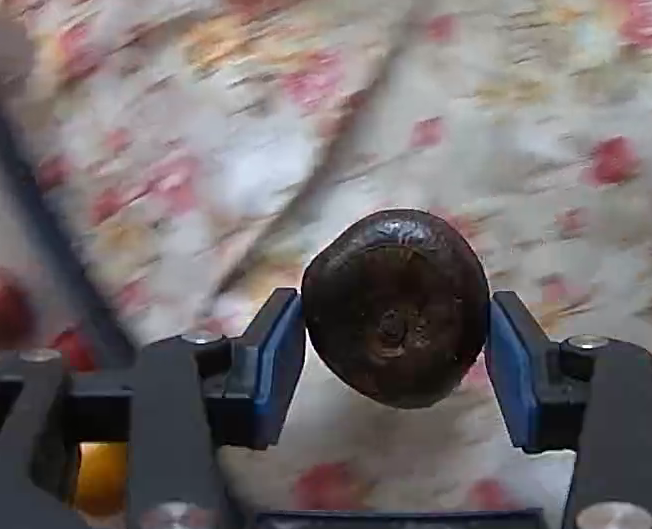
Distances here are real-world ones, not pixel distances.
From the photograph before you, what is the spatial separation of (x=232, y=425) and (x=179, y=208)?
172 mm

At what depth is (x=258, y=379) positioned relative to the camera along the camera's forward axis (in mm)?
101

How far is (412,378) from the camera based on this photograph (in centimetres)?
13.1

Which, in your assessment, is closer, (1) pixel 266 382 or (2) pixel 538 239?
(1) pixel 266 382

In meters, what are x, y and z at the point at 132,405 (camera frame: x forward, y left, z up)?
(0.083, 0.022, -0.017)

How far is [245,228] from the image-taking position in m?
0.24

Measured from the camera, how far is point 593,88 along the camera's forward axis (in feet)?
0.70

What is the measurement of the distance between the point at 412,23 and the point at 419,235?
0.14m

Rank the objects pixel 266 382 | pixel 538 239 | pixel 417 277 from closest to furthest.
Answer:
pixel 266 382
pixel 417 277
pixel 538 239

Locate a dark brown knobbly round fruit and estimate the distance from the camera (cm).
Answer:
[395,309], 12.9 cm

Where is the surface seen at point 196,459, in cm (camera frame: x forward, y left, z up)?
(7.2, 1.3, -2.0)

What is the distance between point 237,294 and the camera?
23.9cm

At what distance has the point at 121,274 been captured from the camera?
273 millimetres

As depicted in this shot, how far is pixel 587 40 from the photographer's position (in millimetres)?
215

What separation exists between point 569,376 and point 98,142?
22.7cm

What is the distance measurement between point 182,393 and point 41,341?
235 millimetres

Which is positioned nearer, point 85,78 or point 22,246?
point 85,78

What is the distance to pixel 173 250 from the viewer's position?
259 millimetres
